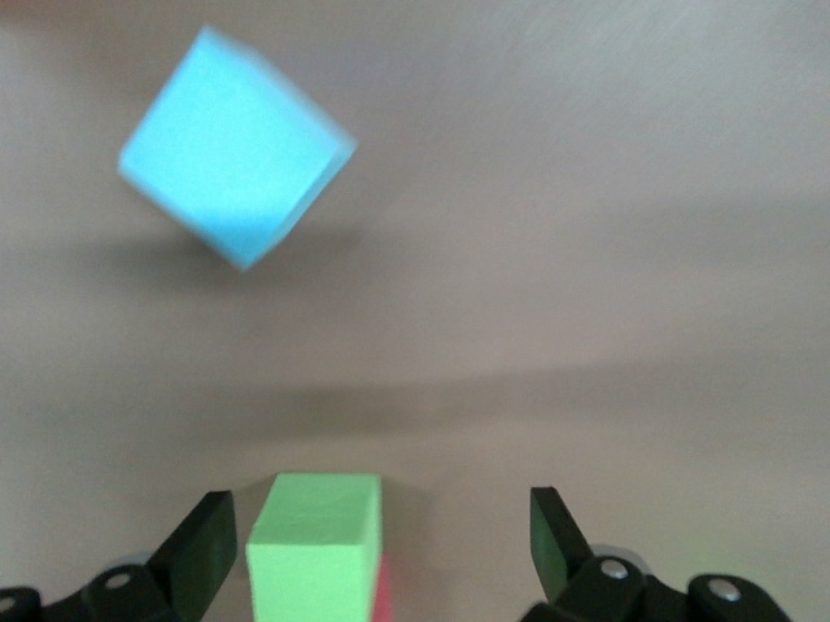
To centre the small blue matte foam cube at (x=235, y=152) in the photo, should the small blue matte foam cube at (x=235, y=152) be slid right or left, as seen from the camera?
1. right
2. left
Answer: 1. right
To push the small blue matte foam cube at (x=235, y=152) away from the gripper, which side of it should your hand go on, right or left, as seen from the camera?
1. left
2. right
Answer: 2. right
